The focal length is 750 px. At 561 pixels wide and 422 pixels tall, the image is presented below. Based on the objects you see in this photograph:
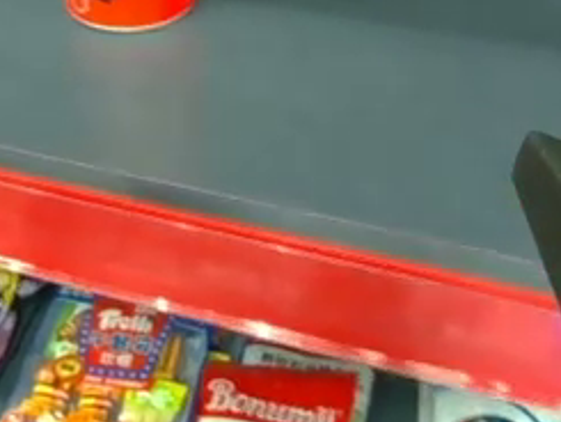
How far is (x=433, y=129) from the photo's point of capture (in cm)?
31.7

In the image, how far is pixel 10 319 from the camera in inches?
27.99

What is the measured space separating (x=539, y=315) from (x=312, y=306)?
2.90 inches

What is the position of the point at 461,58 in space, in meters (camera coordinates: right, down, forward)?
(0.081, -0.070, 0.359)

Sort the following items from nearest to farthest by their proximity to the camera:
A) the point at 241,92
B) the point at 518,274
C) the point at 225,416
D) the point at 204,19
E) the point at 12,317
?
the point at 518,274 → the point at 241,92 → the point at 204,19 → the point at 225,416 → the point at 12,317

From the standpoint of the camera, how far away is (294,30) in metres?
0.364

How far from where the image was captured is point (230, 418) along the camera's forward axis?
0.631m

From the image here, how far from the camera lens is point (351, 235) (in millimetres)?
272

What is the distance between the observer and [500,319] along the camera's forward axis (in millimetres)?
267

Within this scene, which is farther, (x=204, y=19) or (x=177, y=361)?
(x=177, y=361)

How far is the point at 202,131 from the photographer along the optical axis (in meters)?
0.301

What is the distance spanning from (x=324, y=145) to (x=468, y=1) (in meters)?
0.146

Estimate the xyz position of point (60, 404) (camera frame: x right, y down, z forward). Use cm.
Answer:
(-18.7, 16.5, 62.9)

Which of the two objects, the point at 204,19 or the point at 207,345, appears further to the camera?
the point at 207,345

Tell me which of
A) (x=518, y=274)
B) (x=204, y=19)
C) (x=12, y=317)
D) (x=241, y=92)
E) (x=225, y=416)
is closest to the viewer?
(x=518, y=274)

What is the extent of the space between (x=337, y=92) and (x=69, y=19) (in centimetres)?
13.6

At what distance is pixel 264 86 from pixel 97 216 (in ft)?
0.319

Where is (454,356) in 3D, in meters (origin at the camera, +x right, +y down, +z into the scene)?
(0.059, 0.050, 0.274)

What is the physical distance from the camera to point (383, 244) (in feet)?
0.891

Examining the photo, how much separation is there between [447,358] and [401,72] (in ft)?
0.440

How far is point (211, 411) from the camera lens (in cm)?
63.4

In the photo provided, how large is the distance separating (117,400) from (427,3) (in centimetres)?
41.9
